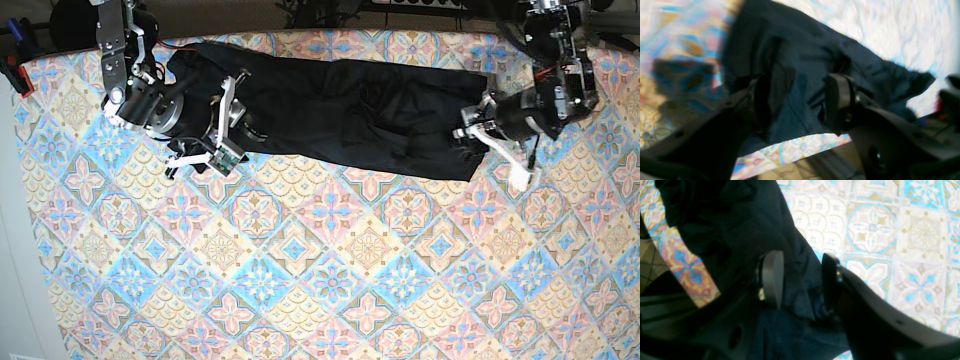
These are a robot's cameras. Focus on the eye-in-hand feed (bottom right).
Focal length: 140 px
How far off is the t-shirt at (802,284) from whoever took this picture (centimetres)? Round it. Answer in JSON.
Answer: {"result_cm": 20}
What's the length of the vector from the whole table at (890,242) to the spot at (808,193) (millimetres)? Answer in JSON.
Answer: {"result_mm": 153}
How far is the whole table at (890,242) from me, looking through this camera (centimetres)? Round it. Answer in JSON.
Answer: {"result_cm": 22}
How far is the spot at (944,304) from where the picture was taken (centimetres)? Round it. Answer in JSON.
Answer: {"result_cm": 22}
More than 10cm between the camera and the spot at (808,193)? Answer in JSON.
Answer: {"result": true}
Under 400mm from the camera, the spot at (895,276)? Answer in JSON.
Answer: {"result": true}
